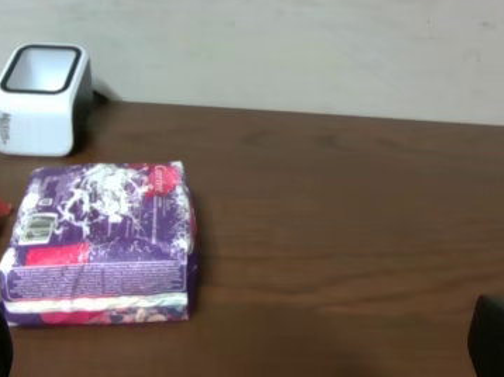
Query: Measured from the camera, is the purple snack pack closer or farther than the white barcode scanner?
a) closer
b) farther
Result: a) closer
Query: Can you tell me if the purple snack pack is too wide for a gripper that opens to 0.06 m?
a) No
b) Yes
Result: b) Yes
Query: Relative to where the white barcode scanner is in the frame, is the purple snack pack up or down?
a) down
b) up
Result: a) down
